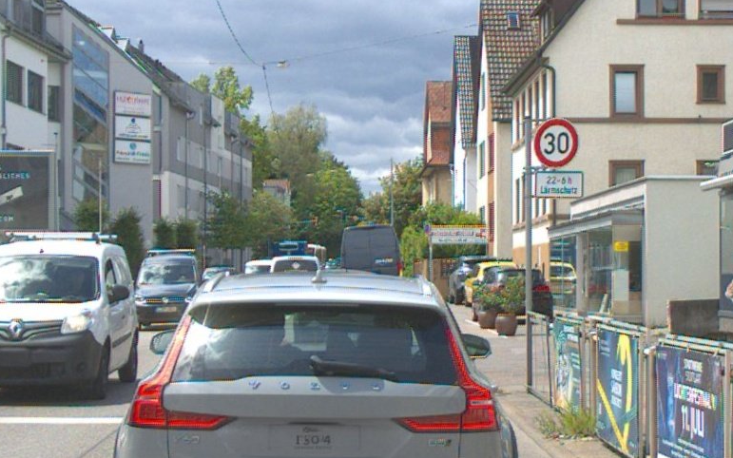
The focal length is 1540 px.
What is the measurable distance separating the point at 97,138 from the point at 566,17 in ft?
91.2

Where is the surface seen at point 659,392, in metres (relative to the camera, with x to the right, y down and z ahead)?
(2.13, 1.14, 11.12)

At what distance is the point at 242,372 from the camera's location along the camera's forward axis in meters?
6.88

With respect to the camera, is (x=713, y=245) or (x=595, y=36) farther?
(x=595, y=36)

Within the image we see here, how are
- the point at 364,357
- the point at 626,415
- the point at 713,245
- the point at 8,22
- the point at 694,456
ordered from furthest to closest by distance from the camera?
the point at 8,22
the point at 713,245
the point at 626,415
the point at 694,456
the point at 364,357

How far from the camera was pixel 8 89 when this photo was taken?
6198 cm

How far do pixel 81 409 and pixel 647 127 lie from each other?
34130mm

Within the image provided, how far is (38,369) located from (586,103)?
32.9 meters

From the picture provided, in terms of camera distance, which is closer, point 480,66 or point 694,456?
point 694,456

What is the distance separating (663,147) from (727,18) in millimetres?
4401

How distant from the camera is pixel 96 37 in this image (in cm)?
7165

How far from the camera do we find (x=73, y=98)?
70.8 meters

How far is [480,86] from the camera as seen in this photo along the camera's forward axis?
233 ft

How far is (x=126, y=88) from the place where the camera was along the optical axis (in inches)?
2862

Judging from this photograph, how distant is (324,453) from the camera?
6.18 meters

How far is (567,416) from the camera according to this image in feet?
45.3

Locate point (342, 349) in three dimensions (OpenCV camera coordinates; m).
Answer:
(-0.12, 0.59, 7.95)

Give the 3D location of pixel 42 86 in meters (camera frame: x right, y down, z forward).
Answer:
(-14.21, -5.93, 67.79)

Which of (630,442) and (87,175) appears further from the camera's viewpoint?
(87,175)

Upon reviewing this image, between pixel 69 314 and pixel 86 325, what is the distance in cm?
67

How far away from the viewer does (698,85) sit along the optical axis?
4817 cm

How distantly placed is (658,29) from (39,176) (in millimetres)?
22034

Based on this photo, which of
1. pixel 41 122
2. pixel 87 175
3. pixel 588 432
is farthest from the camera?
pixel 87 175
